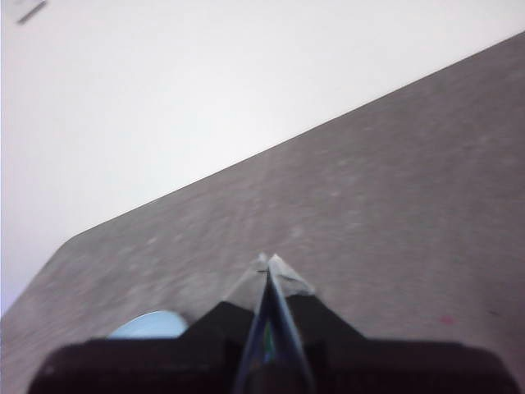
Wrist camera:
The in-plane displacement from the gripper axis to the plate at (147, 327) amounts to 16.4 cm left and 27.5 cm down.
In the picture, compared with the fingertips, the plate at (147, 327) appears lower.
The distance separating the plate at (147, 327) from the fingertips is 43.1 cm.
